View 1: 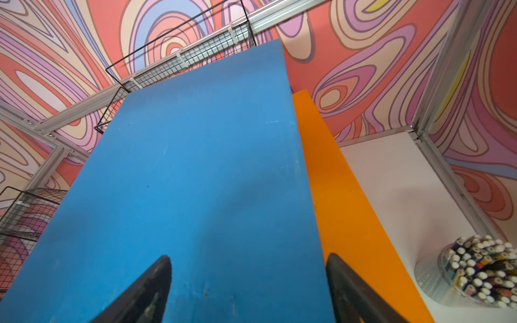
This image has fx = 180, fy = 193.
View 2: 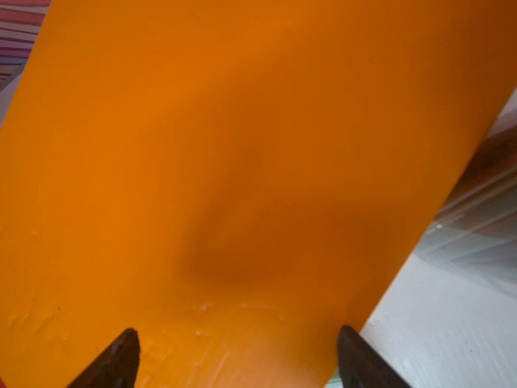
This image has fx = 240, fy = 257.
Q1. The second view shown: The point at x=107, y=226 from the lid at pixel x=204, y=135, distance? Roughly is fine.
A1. About 8 cm apart.

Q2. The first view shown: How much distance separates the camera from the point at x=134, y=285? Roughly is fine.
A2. 7 cm or so.

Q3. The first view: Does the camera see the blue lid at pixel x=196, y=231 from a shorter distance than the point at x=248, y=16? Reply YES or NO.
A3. YES

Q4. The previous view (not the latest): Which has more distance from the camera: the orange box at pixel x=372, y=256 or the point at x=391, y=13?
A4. I think the point at x=391, y=13.

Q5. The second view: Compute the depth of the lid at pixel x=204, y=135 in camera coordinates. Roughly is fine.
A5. Approximately 13 cm.

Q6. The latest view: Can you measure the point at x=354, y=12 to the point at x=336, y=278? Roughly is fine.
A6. 11 cm or so.

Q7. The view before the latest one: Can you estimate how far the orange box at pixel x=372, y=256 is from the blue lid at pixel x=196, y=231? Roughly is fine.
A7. Roughly 17 cm in a straight line.

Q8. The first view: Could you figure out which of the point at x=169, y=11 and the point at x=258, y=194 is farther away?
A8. The point at x=169, y=11 is more distant.

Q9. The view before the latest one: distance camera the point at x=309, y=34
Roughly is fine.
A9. The point at x=309, y=34 sits about 42 cm away.

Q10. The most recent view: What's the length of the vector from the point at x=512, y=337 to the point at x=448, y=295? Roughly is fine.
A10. Close to 4 cm.

